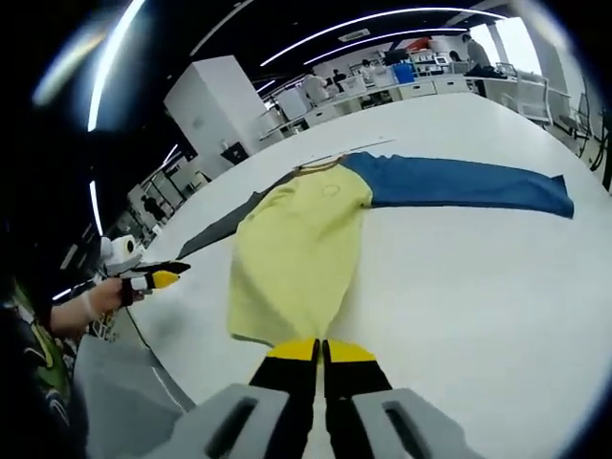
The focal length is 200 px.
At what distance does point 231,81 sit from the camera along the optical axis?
7.055 ft

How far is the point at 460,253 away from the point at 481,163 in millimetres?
184

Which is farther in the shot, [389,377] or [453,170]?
[453,170]

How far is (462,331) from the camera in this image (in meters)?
0.11

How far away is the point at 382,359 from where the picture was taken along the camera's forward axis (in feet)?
0.41

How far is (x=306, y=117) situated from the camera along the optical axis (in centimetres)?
207.2

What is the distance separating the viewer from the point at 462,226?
0.555ft

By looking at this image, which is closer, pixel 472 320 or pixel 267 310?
pixel 472 320

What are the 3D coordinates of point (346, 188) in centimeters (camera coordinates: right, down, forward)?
(4.8, -8.7, 31.3)

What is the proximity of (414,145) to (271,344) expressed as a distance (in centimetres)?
41.6

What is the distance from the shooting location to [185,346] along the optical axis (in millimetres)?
224

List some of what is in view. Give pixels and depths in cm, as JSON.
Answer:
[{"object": "garment", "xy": [306, 239], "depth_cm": 24.7}, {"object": "table", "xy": [478, 287], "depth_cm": 12.2}]

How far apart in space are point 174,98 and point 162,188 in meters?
3.26

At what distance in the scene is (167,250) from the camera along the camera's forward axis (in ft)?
2.25

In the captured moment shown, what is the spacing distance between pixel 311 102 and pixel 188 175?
4088mm

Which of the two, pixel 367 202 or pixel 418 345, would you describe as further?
pixel 367 202

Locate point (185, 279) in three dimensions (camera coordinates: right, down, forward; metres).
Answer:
(-0.295, 0.083, 0.379)

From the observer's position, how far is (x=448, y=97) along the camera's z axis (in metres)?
0.56
